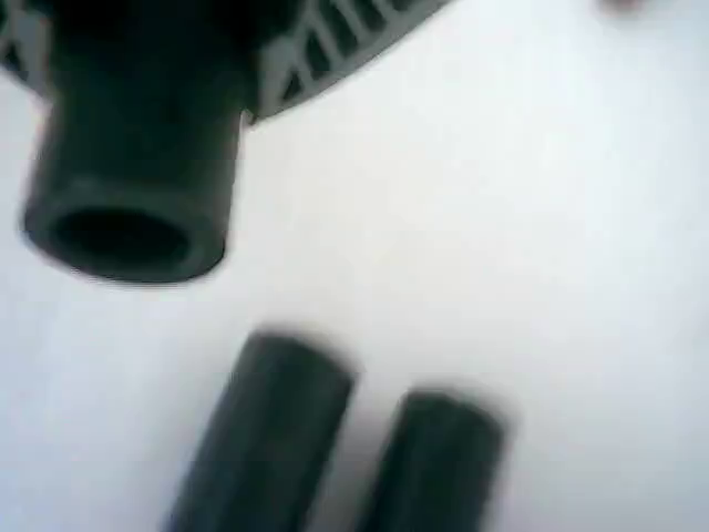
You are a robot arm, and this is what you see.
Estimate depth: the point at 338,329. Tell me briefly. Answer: Depth: 20.8 cm.
